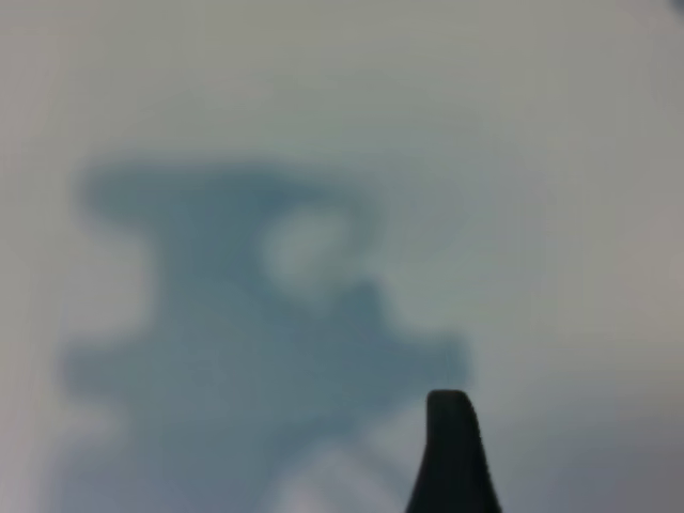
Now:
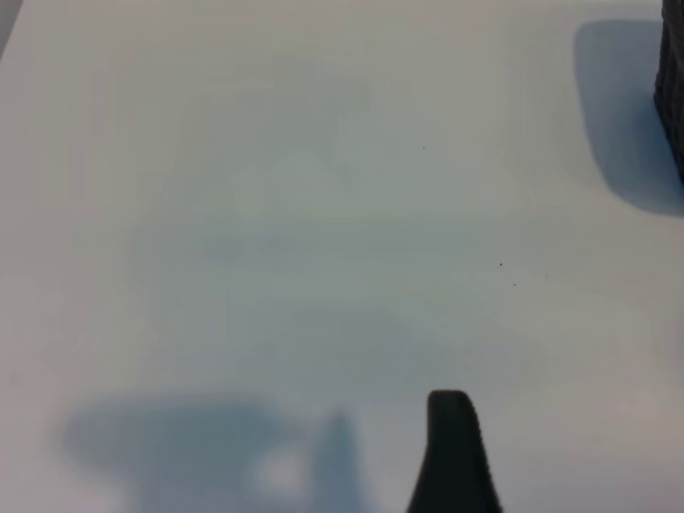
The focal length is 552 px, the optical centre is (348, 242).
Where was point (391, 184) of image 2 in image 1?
[408, 47]
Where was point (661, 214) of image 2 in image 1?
out of view
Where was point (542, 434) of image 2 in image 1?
[568, 358]
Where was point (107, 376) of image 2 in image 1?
[81, 293]
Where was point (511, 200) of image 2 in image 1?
[559, 69]
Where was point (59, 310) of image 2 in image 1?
[16, 214]
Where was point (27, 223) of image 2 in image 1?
out of view
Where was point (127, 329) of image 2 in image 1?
[98, 238]
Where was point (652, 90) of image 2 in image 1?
out of view
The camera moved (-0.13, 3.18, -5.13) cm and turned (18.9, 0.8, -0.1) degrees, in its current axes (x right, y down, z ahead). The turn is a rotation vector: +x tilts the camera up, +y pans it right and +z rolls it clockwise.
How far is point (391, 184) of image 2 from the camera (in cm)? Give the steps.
In image 1: (408, 47)
Lens distortion: small
With the camera's turn undone = (408, 47) rotated by (-18.9, -0.8, 0.1) degrees = (397, 237)
Parallax in y = 237 - 184 = 53 px
Pixels from centre = 237 - 242 = -5 px
Depth = (focal length * move down - pixels from centre * move ahead) / parallax = (552 * 3.18 - (-5) * (-5.13)) / 53 = (1755.36 - 25.65) / 53 = 1729.71 / 53 = 32.6 cm
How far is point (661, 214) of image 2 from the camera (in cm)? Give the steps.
In image 1: out of view, so can't triangulate
Depth by eye ≈ 31.2 cm
